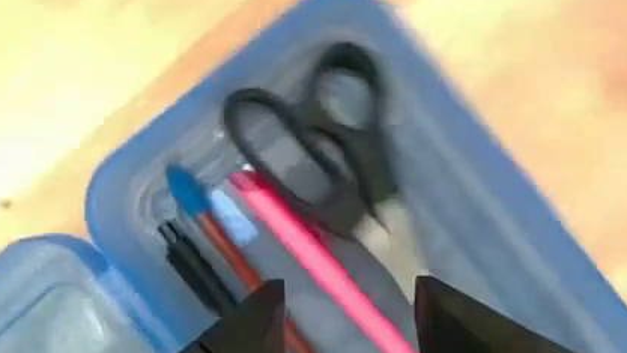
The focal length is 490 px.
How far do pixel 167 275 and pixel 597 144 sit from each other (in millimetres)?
187

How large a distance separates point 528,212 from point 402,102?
0.224 ft

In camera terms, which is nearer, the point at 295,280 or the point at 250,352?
the point at 250,352

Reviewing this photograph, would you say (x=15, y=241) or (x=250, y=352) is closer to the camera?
(x=250, y=352)

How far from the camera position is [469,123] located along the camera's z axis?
0.661ft

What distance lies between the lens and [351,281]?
197 mm

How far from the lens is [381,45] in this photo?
7.87 inches

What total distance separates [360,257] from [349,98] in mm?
65

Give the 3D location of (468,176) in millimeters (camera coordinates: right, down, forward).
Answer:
(64, 0, 202)

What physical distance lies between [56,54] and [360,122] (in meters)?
0.135

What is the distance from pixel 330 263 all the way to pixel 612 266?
11.9 cm

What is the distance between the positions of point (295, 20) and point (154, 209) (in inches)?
3.81

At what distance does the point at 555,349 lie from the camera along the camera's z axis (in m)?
0.071

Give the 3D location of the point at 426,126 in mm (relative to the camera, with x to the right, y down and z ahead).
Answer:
(46, -20, 201)

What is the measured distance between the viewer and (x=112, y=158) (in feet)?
0.666

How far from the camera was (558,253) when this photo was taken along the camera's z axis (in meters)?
0.197

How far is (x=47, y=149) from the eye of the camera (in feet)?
0.696

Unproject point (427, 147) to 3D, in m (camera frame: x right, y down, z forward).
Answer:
(0.046, -0.011, 0.201)

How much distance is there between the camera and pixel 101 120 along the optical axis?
211mm

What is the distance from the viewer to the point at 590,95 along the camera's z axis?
0.676 ft
